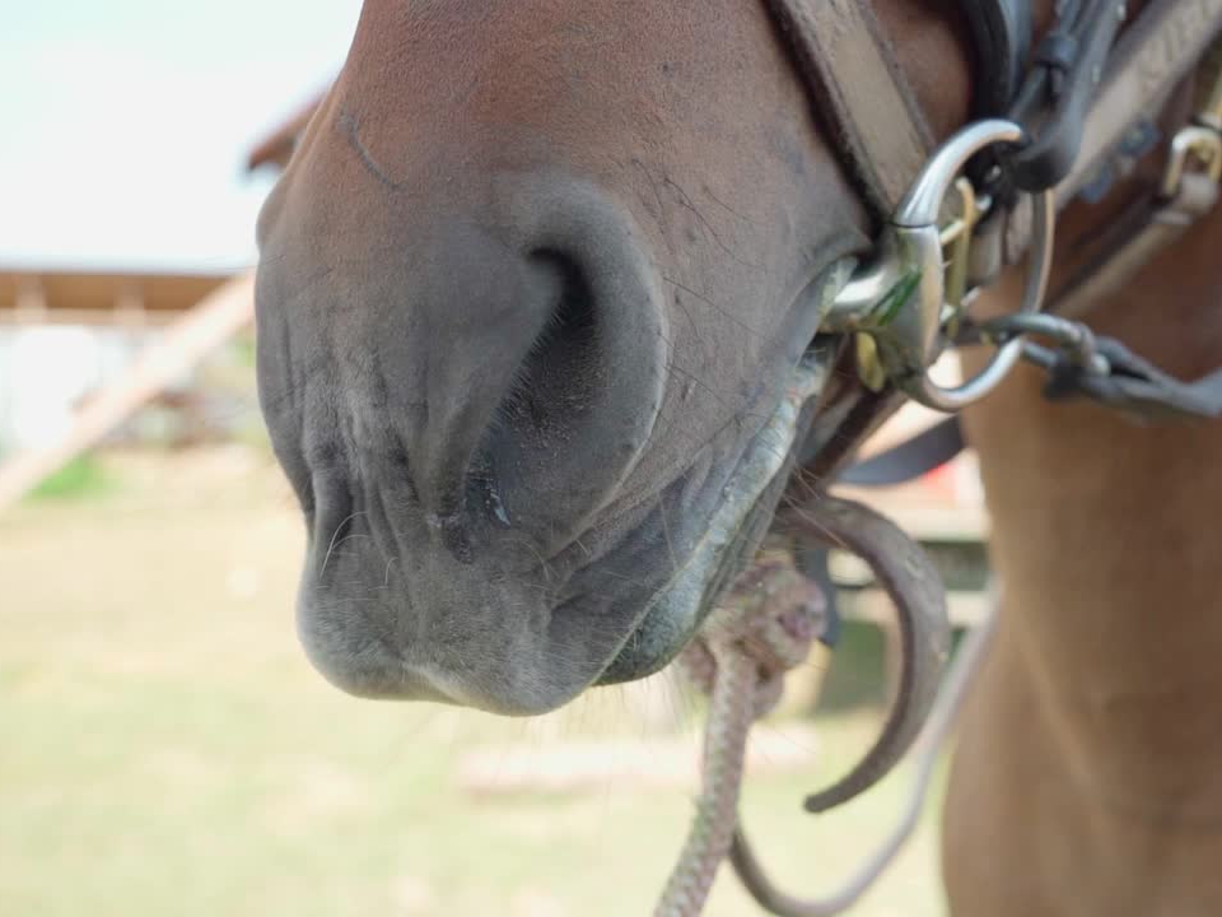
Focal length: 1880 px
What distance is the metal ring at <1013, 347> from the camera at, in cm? Its depth is about 58.7 centimeters.
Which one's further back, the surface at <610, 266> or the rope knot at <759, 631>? The rope knot at <759, 631> lies farther out.
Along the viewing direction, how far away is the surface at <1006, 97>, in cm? 54.7 centimeters or so.
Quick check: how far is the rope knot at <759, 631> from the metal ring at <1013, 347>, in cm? Approximately 12.3 centimeters.
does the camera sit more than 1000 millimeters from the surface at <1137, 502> no
